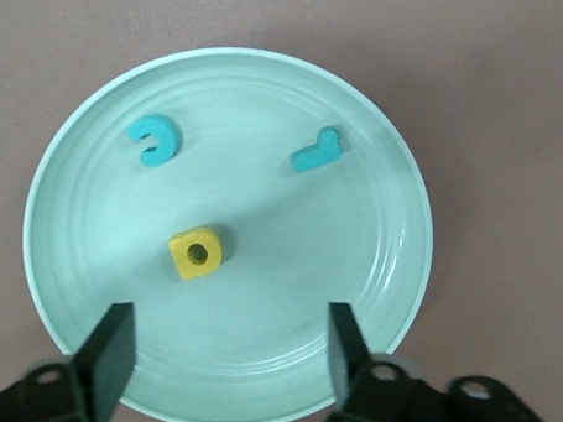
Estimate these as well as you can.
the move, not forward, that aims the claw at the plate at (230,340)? For the TCP to aim directly at the plate at (230,340), the required in-plane correction is 0.6 cm left and 5.4 cm down.
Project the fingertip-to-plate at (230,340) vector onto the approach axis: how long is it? Measured along the approach axis, the fingertips are short of the plate at (230,340) by 9.1 cm.
